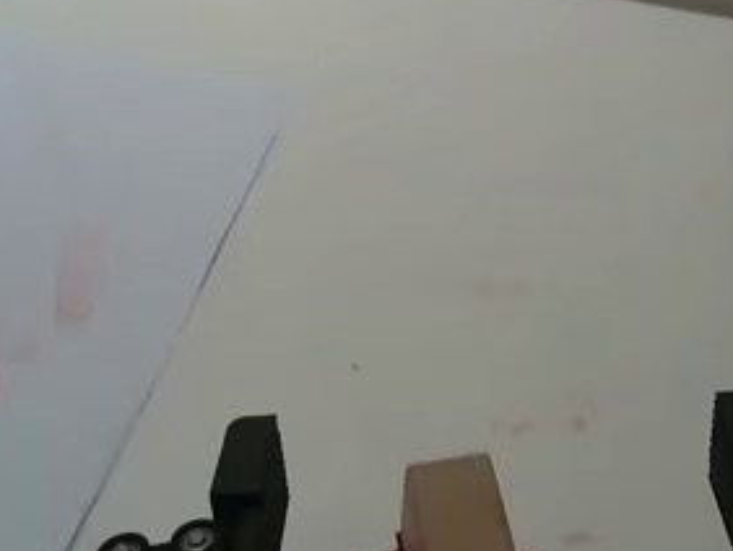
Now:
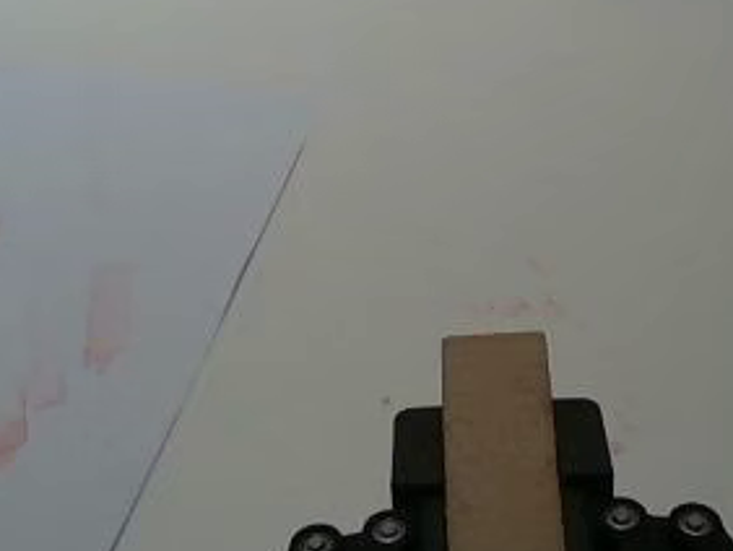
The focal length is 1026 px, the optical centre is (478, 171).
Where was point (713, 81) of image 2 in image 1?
[676, 92]
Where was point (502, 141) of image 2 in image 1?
[478, 133]
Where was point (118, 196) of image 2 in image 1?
[91, 161]
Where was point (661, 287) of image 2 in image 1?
[632, 275]
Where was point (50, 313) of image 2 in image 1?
[19, 271]
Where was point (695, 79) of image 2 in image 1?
[659, 88]
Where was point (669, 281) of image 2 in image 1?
[639, 271]
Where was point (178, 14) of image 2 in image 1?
out of view
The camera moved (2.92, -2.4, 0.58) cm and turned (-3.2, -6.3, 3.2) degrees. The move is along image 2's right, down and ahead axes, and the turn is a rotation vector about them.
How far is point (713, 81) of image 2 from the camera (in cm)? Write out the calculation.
Same point in image 1: (676, 92)
Lens distortion: small
Without the rotation = (676, 92) rotated by (3.2, 6.3, -3.2) degrees = (791, 16)
Parallax in x = 791 − 713 = 78 px
Pixels from centre = 791 − 478 = 313 px
Depth = (focal length × move right − pixels from centre × move ahead) / parallax = (1026 × 2.92 − 313 × 0.58) / 78 = (2995.92 − 181.54) / 78 = 2814.38 / 78 = 36.1 cm
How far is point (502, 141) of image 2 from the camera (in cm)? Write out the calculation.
Same point in image 1: (478, 133)
Lens distortion: small
Without the rotation = (478, 133) rotated by (3.2, 6.3, -3.2) degrees = (588, 72)
Parallax in x = 588 − 502 = 86 px
Pixels from centre = 588 − 478 = 110 px
Depth = (focal length × move right − pixels from centre × move ahead) / parallax = (1026 × 2.92 − 110 × 0.58) / 86 = (2995.92 − 63.8) / 86 = 2932.12 / 86 = 34.1 cm
